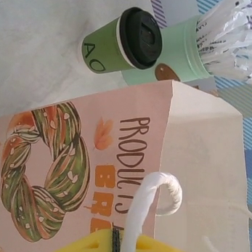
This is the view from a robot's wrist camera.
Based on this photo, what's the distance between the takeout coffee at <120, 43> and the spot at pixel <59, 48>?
approx. 0.103 m
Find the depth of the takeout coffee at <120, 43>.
approx. 0.402 m
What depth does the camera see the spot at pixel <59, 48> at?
approx. 0.443 m
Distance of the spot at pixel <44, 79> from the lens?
approx. 0.415 m
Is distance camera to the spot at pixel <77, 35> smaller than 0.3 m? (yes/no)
no
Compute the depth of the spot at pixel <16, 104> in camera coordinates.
approx. 0.375 m
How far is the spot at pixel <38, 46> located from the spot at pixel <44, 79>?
approx. 0.047 m
